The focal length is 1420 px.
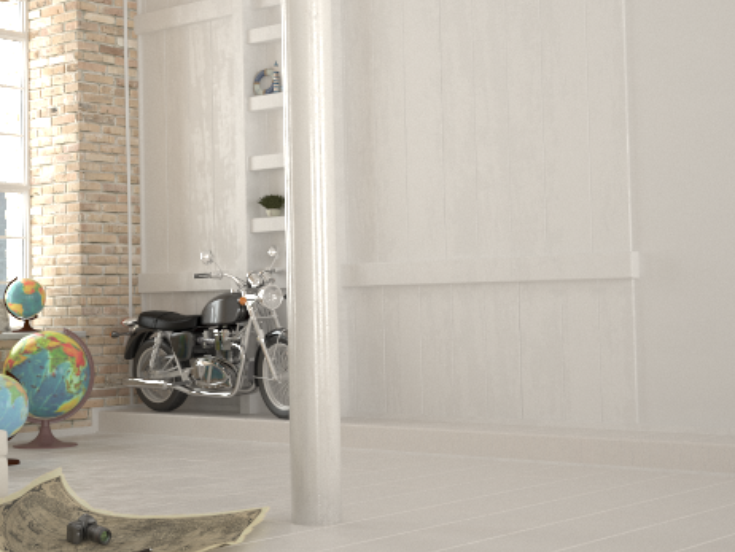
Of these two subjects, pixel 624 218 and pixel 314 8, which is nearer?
pixel 314 8

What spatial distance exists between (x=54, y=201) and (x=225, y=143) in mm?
1553

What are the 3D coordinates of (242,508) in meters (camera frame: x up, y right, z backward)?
(-1.17, -0.63, -7.15)

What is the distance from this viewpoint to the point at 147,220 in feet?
39.7

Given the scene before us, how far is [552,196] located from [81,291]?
4134 mm

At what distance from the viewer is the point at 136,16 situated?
12.1 meters

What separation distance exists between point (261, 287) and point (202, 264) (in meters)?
1.22

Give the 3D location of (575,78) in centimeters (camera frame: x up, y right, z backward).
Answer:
(131, 137, -953)

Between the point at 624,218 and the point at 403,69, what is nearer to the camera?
the point at 624,218

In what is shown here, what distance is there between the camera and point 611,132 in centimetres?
937

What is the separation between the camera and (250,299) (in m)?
10.6

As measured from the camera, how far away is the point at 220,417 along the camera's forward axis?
10.8 metres

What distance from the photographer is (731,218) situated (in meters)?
8.88

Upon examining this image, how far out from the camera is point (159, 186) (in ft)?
39.4

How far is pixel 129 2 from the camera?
1208 centimetres

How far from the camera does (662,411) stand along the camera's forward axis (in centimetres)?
917

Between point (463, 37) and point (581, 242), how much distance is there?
5.70 ft

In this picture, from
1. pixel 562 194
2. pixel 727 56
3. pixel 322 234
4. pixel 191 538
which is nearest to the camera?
pixel 191 538

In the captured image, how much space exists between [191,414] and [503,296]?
2802 millimetres

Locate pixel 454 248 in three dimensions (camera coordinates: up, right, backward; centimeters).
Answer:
(19, 61, -1013)

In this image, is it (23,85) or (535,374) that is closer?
(535,374)

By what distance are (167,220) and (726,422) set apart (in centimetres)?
511

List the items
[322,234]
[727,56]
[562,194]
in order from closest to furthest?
[322,234] < [727,56] < [562,194]
